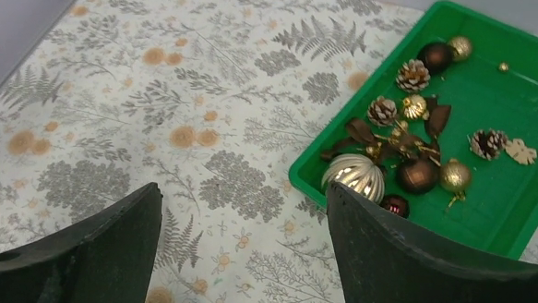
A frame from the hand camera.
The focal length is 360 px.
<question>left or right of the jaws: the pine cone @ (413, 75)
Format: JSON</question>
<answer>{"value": "right"}</answer>
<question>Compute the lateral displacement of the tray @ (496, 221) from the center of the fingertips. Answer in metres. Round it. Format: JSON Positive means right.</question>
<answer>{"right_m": 0.31}</answer>
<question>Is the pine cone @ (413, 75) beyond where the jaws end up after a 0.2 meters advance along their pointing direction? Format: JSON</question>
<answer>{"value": true}</answer>
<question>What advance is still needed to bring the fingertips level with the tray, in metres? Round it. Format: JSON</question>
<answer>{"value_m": 0.13}</answer>
